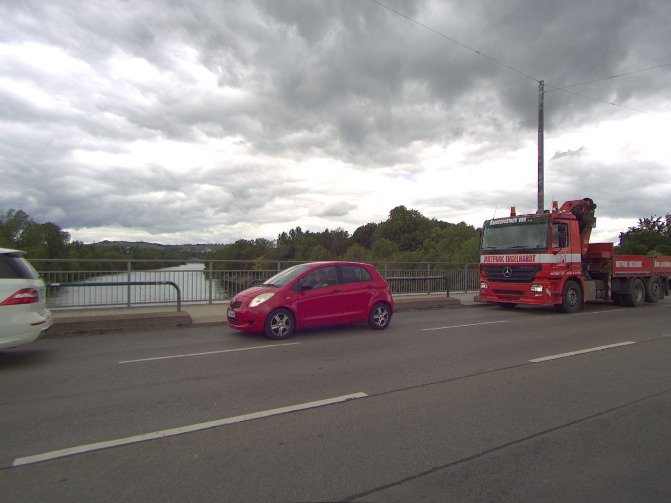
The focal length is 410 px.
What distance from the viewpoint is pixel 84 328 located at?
8.35 meters

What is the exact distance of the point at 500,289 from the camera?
516 inches

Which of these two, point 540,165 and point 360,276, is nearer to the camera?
point 360,276

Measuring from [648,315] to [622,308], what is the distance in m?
1.55

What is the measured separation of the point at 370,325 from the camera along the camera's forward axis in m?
9.21

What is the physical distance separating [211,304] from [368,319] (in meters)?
4.97

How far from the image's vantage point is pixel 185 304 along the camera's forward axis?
11634 mm

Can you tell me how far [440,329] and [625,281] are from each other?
33.0ft

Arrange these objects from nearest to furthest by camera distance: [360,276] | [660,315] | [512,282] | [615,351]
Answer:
[615,351] < [360,276] < [660,315] < [512,282]

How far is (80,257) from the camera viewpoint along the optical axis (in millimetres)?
10910

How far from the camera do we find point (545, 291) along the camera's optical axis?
12063 mm

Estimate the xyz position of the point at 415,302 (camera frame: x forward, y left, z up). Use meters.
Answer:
(13.18, -2.55, -1.57)

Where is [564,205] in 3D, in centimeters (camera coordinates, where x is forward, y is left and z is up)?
(1439, -793, 154)

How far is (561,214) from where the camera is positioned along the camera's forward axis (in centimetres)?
1247

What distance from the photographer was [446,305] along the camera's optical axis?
13.2m

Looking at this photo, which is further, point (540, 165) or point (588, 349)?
point (540, 165)

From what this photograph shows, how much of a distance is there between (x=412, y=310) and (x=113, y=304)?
8436 mm

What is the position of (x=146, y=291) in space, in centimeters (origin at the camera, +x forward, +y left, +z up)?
(1174, 540, -111)

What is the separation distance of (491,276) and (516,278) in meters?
0.97

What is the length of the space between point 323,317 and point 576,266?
9.01 meters

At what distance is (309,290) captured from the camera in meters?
8.34

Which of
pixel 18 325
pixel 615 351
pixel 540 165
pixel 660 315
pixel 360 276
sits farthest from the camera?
pixel 540 165

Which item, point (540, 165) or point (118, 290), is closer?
point (118, 290)
